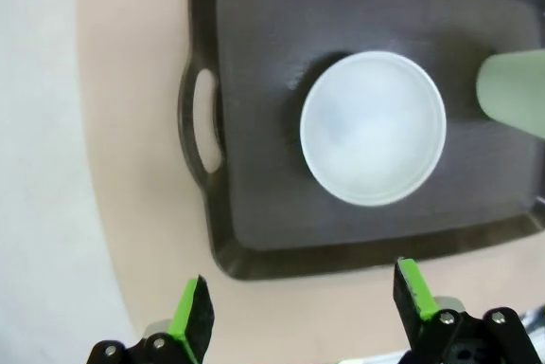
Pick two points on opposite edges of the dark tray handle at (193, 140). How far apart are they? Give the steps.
Physical span ~ 9.9 cm
Edge pixels: (187, 67), (197, 183)
Apparent span = sqrt((197 - 187)**2 + (183 - 67)**2) = 116 px
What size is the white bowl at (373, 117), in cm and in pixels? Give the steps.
Physical span ~ 13.2 cm
Edge pixels: (373, 51), (373, 205)
Apparent span = 205 - 51 = 154 px
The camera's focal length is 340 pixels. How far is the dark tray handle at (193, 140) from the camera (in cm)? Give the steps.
Distance = focal length * physical span / apparent span = 340 * 9.9 / 116 = 29.0 cm
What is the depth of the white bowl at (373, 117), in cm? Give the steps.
Distance = focal length * physical span / apparent span = 340 * 13.2 / 154 = 29.1 cm
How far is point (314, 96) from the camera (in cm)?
28.2
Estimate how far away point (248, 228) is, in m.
0.32
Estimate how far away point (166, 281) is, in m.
0.32
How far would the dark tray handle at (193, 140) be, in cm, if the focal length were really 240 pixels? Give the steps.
Distance = focal length * physical span / apparent span = 240 * 9.9 / 116 = 20.5 cm
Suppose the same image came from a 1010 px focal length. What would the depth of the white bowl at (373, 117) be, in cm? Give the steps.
Distance = focal length * physical span / apparent span = 1010 * 13.2 / 154 = 86.6 cm
